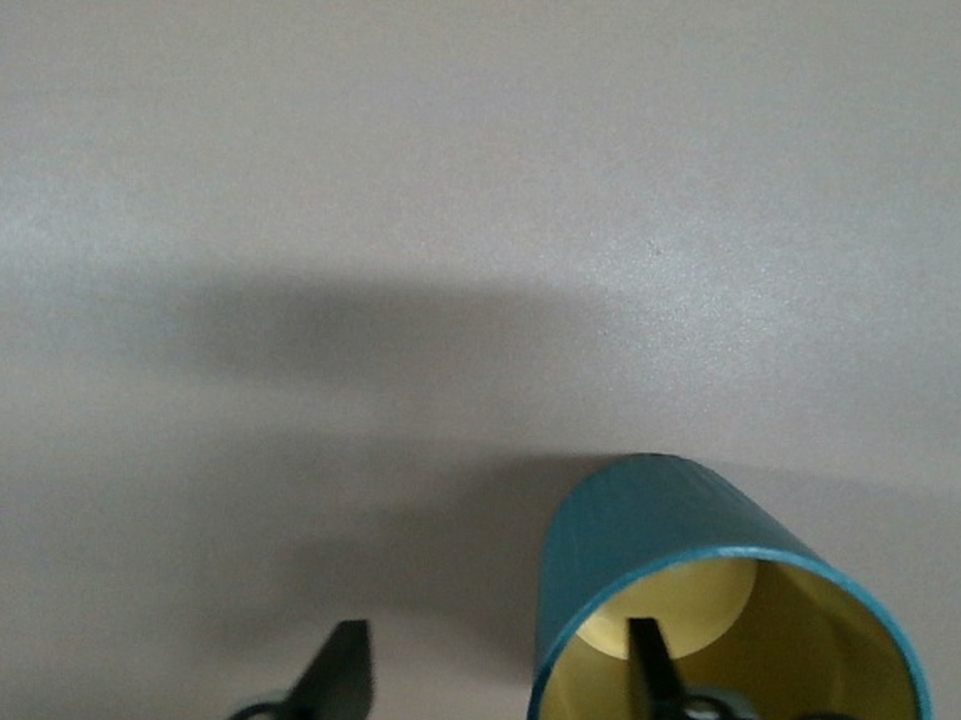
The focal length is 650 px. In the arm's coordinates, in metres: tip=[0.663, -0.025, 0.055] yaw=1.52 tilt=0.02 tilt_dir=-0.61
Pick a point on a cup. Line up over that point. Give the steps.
Cup: pixel (674, 539)
Where the gripper would land: (511, 561)
Gap right in the image ≈ 0.038 m
Gap up in the image ≈ 0.036 m
Image right, in the arm's axes = (cos(yaw), sin(yaw)) = (cos(1.52), sin(1.52)) = (0.051, 0.999)
Image up, in the arm's axes = (-sin(yaw), cos(yaw)) = (-0.999, 0.051)
Move = gap right * image right + gap up * image up = 0.038 * (0.051, 0.999) + 0.036 * (-0.999, 0.051) = (-0.034, 0.040) m
Goal = tip + move = (0.663, -0.025) + (-0.034, 0.040) = (0.629, 0.015) m
Length of the move = sqrt((-0.034)^2 + 0.040^2) = 0.052 m
Already lined up (within 0.02 m)? 0.052 >= 0.02, so no
